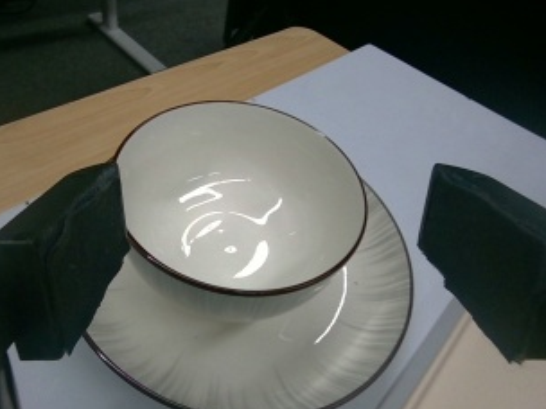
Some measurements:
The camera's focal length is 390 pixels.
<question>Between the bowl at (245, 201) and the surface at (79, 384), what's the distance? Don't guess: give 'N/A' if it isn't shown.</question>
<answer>about 0.119 m</answer>
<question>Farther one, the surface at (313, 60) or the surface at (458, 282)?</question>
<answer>the surface at (313, 60)</answer>
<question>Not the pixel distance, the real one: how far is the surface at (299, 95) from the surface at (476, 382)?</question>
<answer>about 0.259 m</answer>
